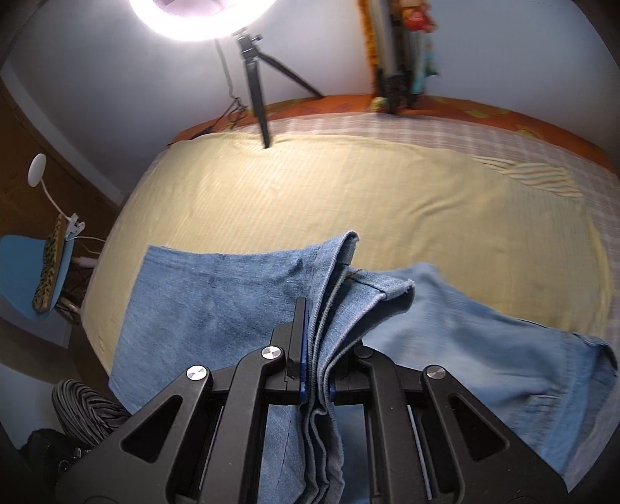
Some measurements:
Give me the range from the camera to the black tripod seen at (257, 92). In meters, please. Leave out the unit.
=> 0.328
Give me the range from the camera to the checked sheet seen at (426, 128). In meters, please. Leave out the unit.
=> 0.303
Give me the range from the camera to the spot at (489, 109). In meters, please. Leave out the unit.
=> 0.298
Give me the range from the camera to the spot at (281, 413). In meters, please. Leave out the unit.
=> 0.145
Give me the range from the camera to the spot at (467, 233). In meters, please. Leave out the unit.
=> 0.214
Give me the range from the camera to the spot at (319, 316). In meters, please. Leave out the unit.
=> 0.098
